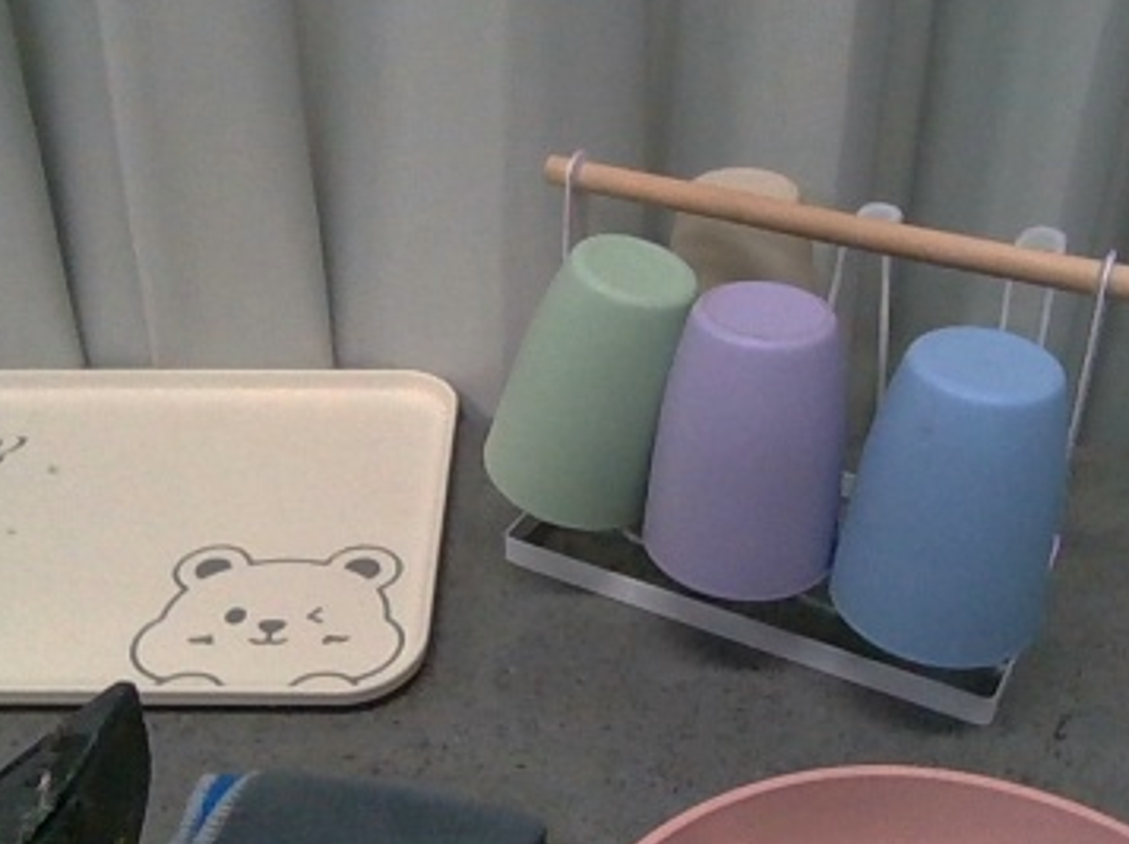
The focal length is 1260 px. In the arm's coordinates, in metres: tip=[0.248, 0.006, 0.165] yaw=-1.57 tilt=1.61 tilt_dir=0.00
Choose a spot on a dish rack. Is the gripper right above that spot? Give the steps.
Dish rack: at (798, 627)
Going straight down, the gripper lands: below the image
Gap right in the image ≈ 0.093 m
Gap up in the image ≈ 0.350 m
Image right, in the arm's axes = (cos(yaw), sin(yaw)) = (cos(-1.57), sin(-1.57)) = (0.001, -1.000)
Image up, in the arm's axes = (-sin(yaw), cos(yaw)) = (1.000, 0.001)
Move = gap right × image right + gap up × image up = 0.093 × (0.001, -1.000) + 0.350 × (1.000, 0.001) = (0.350, -0.093) m
New position = tip + move = (0.248, 0.006) + (0.350, -0.093) = (0.598, -0.087) m
Length of the move = √(0.350² + (-0.093)²) = 0.362 m
Lined up (within 0.02 m)? 0.362 ≥ 0.02, so no
